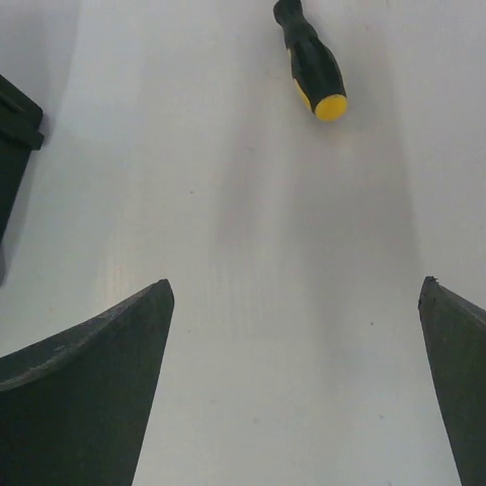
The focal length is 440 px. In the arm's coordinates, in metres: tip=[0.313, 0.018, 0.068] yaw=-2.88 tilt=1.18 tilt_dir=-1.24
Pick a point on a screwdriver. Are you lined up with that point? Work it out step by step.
Screwdriver: pixel (316, 73)
Where the gripper would land, going straight down: (318, 313)
Error right in the picture ≈ 0.004 m
Error up in the picture ≈ 0.115 m
Picture right, in the arm's axes = (cos(yaw), sin(yaw)) = (cos(-2.88), sin(-2.88)) = (-0.966, -0.259)
Picture up, in the arm's axes = (-sin(yaw), cos(yaw)) = (0.259, -0.966)
Move = error right * picture right + error up * picture up = 0.004 * (-0.966, -0.259) + 0.115 * (0.259, -0.966) = (0.026, -0.112) m
Target = tip + move = (0.313, 0.018) + (0.026, -0.112) = (0.339, -0.094) m
Distance to move = sqrt(0.026^2 + (-0.112)^2) = 0.115 m
Lined up (within 0.02 m)? 0.115 >= 0.02, so no
